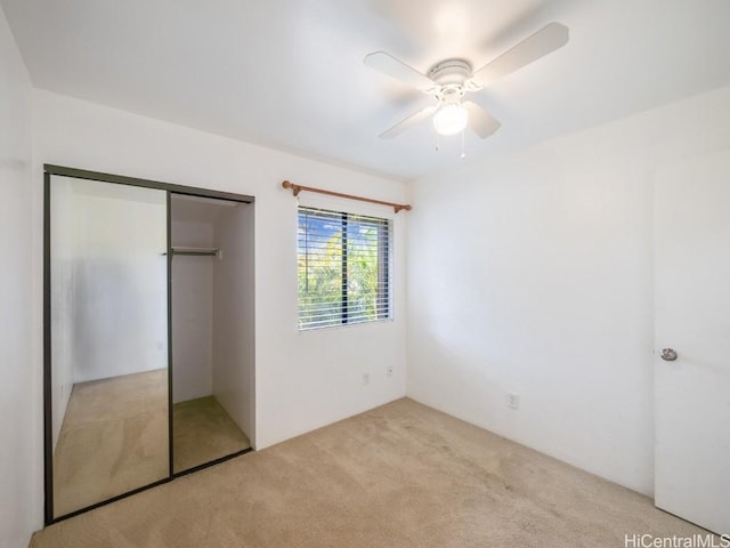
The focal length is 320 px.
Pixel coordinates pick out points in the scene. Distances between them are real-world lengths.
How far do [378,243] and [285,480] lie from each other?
7.62 feet

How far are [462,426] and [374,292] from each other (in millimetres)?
1555

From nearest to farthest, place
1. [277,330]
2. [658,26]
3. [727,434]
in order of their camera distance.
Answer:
[658,26], [727,434], [277,330]

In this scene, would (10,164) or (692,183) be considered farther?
(692,183)

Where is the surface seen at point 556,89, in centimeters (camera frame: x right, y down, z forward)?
(108, -104, 179)

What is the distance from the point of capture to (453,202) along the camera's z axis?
317 cm

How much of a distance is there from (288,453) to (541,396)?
6.81ft

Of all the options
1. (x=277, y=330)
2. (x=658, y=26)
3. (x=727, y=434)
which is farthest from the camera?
(x=277, y=330)

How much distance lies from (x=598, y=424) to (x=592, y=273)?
107 centimetres

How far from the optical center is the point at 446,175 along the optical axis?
10.5 feet

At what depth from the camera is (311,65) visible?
1582 millimetres

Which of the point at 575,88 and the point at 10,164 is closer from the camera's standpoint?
the point at 10,164

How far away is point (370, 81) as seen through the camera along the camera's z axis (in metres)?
1.70

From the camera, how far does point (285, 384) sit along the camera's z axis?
8.87 feet

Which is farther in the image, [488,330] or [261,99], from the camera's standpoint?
[488,330]

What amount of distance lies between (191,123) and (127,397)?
1938 millimetres

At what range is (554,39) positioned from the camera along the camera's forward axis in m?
1.09

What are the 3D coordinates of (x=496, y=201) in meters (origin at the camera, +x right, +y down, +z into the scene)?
(1.18, -0.65, 2.82)

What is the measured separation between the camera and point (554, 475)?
2.24 m

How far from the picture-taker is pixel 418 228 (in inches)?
139

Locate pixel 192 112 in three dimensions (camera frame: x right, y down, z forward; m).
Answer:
(-1.11, -1.04, 2.04)

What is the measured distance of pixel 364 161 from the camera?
9.62ft

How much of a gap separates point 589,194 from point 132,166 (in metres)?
3.14
